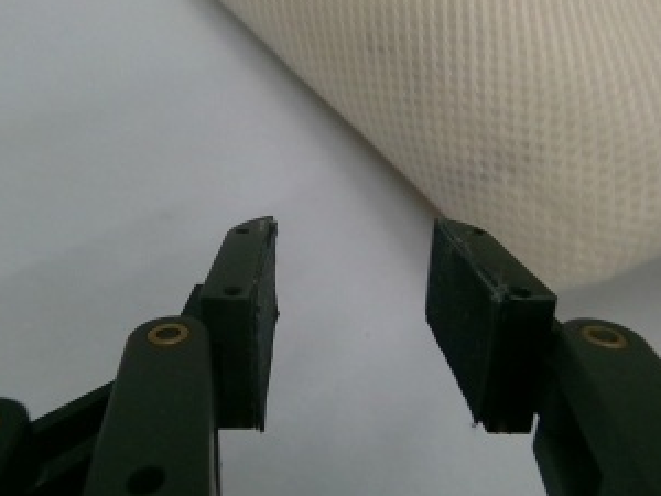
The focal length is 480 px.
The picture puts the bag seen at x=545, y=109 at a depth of 0.159 m.
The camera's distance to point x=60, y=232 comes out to 0.151 m.
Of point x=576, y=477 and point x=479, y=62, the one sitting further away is point x=479, y=62.
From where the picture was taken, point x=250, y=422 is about 0.081 m away.
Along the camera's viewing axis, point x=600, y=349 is 0.072 m out.
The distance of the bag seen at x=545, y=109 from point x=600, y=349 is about 0.110 m.
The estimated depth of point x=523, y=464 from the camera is 0.167 m.
